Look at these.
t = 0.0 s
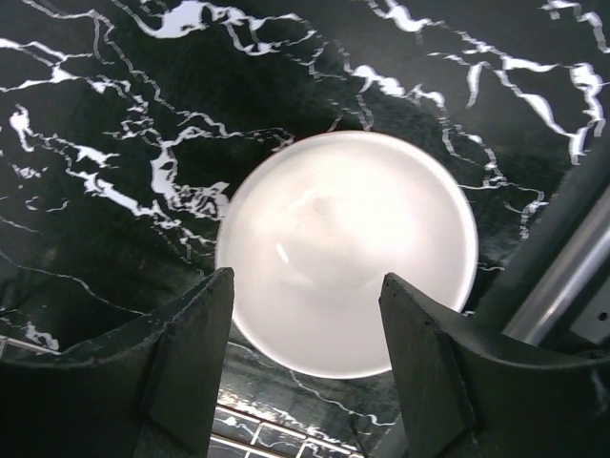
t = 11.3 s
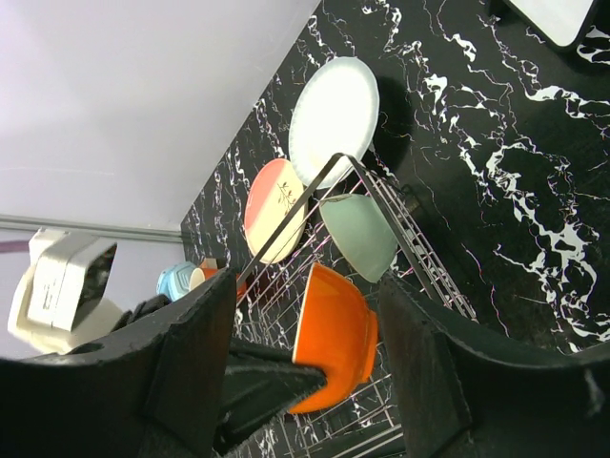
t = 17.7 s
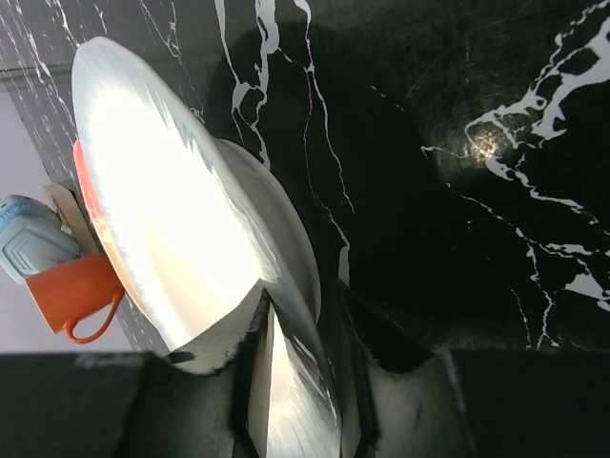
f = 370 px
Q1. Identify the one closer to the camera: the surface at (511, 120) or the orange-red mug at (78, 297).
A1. The surface at (511, 120) is in front.

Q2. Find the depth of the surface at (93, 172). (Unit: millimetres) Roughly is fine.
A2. Roughly 214 mm from the viewpoint.

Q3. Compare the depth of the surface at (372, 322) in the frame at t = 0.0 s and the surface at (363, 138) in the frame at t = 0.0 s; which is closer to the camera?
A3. Pretty sure it's the surface at (363, 138) in the frame at t = 0.0 s.

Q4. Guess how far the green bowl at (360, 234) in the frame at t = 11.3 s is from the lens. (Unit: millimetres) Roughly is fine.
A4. Estimated at 410 mm.

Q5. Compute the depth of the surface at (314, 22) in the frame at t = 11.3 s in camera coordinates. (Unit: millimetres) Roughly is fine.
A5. Roughly 717 mm from the viewpoint.

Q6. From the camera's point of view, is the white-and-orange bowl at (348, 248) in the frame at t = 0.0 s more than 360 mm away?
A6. no

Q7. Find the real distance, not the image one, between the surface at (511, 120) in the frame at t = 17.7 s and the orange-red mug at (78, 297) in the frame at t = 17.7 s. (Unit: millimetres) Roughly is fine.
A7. About 533 mm apart.

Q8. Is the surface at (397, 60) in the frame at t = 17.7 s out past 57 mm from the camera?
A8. yes

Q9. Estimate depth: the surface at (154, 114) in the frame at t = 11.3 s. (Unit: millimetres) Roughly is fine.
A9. Estimated at 812 mm.

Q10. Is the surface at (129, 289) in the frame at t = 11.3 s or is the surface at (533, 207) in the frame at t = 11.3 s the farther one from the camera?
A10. My answer is the surface at (129, 289) in the frame at t = 11.3 s.

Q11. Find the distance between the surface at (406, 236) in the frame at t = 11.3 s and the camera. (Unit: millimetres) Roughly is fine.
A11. I'd estimate 382 mm.

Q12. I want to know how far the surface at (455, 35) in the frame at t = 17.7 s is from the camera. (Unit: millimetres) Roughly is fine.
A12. I'd say 82 mm.

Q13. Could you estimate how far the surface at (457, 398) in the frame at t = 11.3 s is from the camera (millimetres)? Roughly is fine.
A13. 70 mm from the camera.

